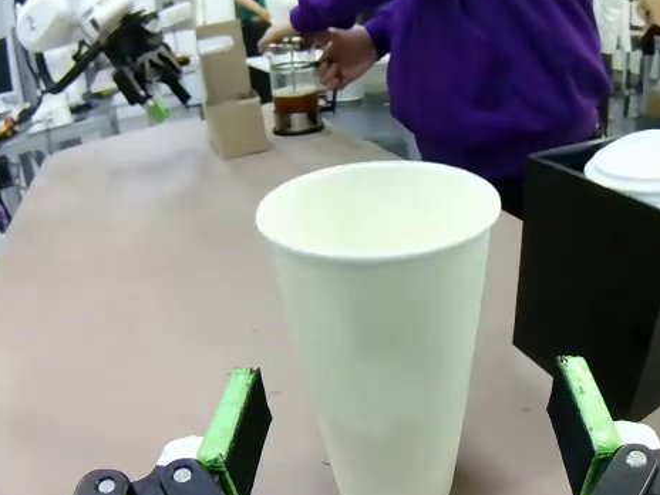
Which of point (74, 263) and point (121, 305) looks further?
point (74, 263)

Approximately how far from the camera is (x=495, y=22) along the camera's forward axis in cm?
59.6

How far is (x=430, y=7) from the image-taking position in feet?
2.116

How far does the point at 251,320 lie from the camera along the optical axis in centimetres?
41.0

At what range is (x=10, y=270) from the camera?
0.546 meters

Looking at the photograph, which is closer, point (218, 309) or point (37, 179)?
point (218, 309)

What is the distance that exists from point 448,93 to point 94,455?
594 mm

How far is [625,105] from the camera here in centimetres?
455.5

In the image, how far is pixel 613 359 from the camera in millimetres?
254

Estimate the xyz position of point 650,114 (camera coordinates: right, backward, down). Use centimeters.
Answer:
(303.0, -414.0, -127.9)

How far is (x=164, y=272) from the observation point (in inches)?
19.65

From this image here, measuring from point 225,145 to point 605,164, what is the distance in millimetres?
674

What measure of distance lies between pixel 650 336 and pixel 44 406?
39.8 centimetres

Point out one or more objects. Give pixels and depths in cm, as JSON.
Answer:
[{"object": "jug", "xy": [297, 91], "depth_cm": 91.6}, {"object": "tall white paper cup", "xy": [387, 317], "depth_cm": 15.9}]

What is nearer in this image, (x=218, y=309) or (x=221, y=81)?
(x=218, y=309)

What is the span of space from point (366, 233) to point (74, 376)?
0.288 m

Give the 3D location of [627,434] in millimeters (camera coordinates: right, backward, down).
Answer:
(63, -93, 41)

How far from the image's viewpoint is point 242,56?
0.857 m
